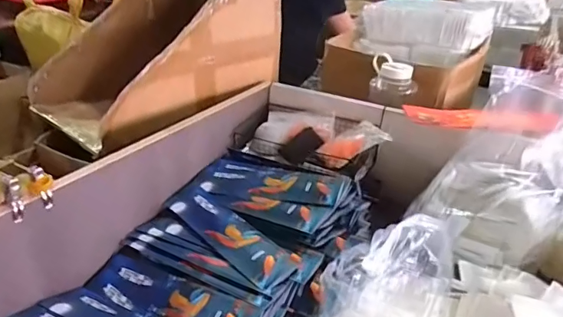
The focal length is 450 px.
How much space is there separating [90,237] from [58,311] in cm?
11.6

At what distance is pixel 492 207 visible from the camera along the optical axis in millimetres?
755

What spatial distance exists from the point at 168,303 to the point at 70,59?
694 millimetres

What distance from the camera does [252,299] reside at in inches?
24.53

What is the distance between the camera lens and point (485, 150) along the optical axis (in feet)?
2.64

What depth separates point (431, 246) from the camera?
0.64 meters

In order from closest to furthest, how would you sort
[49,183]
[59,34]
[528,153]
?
1. [49,183]
2. [528,153]
3. [59,34]

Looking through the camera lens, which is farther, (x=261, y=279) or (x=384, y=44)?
(x=384, y=44)

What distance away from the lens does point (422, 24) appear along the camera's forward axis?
1.21m

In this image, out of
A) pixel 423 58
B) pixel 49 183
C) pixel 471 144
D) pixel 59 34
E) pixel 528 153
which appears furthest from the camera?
pixel 59 34

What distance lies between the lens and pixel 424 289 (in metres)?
0.61

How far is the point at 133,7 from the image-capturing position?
44.64 inches

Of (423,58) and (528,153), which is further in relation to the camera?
(423,58)

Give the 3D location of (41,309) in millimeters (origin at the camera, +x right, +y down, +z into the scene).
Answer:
(-329, 208, 589)

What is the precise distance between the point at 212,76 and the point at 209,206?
30.5cm

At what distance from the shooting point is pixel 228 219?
752mm

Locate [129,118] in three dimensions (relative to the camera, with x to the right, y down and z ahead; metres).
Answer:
(-0.279, -0.073, 0.810)

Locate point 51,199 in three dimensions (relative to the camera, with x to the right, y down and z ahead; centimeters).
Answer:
(-31.1, 5.6, 58.7)

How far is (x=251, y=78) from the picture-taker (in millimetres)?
1026

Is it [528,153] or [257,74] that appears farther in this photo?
[257,74]

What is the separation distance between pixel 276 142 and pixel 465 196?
0.37m

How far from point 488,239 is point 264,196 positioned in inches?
14.97

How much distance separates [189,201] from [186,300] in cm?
21.3
